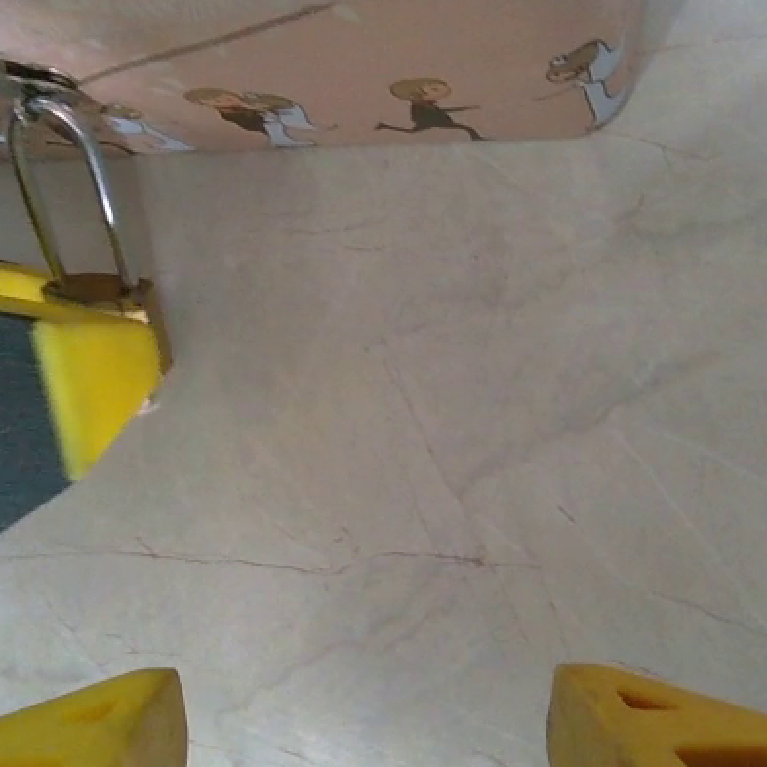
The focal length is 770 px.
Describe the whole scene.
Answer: A pale pink object decorated with small running cartoon figures lies at the top of a light, veined surface. At the left is a shiny metal loop with a brownish base, next to a yellow piece and a dark grey area. Two yellow gripper fingers show at the bottom corners.
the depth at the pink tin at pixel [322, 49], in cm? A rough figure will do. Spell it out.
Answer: Fourteen centimetres
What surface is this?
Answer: A light, marble-look surface
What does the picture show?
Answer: A robot gripper's view of a pale surface with a pink cartoon-printed object and a metal loop beside something yellow.
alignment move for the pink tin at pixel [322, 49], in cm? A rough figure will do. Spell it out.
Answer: Left one centimetre and up seven centimetres
